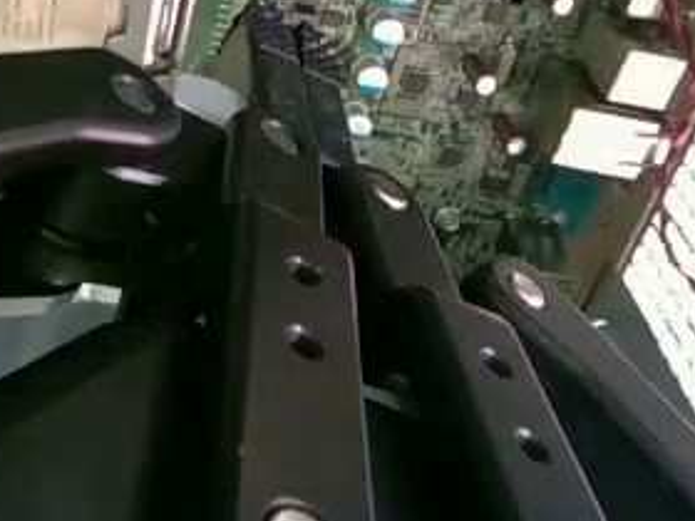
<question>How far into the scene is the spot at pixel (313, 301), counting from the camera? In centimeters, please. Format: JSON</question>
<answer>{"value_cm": 9.1}</answer>
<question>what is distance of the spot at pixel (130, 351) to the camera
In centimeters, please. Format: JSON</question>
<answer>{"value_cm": 8.4}</answer>
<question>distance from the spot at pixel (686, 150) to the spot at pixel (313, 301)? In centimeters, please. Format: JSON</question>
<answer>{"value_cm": 18.4}</answer>
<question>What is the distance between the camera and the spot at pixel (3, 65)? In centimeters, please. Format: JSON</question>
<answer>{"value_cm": 9.9}</answer>
